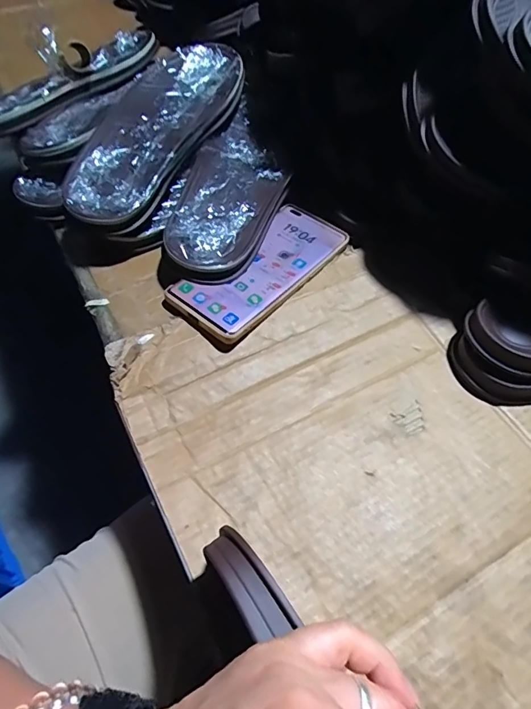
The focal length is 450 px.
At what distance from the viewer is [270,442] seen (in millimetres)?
324

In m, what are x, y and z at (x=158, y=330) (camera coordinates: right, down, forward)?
(-0.084, -0.019, 0.353)

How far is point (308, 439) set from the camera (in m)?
0.327

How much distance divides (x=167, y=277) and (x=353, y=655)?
0.302m

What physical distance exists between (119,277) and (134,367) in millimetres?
97

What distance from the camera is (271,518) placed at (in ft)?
0.965

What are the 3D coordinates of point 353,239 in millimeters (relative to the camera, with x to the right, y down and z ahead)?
(82, -107, 418)

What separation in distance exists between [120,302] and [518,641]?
359 millimetres

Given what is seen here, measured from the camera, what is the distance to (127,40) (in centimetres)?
56.8

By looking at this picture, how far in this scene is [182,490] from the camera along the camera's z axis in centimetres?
29.9

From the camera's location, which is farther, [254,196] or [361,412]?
[254,196]

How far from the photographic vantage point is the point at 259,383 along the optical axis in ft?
1.137

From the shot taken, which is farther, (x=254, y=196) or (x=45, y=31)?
(x=45, y=31)

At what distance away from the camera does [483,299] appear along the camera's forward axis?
0.353 meters

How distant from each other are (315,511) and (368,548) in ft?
0.127

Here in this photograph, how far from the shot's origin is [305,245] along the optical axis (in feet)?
1.334

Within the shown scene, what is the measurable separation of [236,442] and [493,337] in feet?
0.689

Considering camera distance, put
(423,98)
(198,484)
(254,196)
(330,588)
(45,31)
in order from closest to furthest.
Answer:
(330,588) → (198,484) → (423,98) → (254,196) → (45,31)

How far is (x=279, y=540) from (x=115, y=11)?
2.715ft

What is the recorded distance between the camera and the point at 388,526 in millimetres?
289

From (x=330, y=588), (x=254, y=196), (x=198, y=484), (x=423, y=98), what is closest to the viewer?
(x=330, y=588)

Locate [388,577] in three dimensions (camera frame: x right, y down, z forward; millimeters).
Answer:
(75, 136, 275)

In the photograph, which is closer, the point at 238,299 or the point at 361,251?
the point at 238,299
